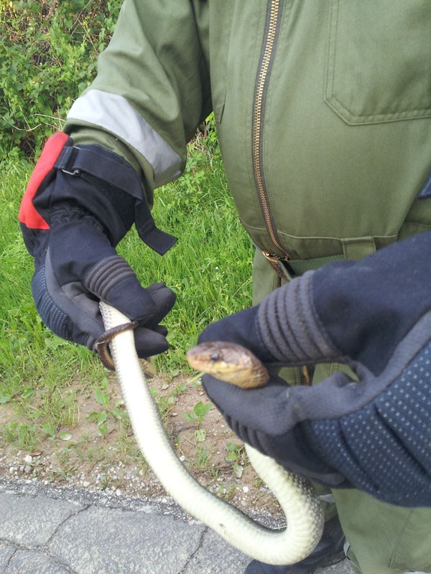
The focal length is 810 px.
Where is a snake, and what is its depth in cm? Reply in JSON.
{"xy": [180, 476], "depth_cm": 75.5}
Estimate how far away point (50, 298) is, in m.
0.812
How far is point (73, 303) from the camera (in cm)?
80.4
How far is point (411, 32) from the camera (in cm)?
72.2
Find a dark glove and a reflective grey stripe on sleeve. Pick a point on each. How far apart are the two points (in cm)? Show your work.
Dark glove: pixel (89, 252), depth ~ 79.7 cm
Reflective grey stripe on sleeve: pixel (128, 130), depth ~ 83.5 cm
Gap across the image ~ 13.3 cm
Depth gap = 83.5 - 79.7 = 3.8 cm
Straight-line distance = sqrt(gap across the image**2 + depth gap**2) = sqrt(13.3**2 + 3.8**2) = 13.8 cm
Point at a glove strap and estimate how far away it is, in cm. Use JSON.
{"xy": [118, 179], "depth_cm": 82.7}
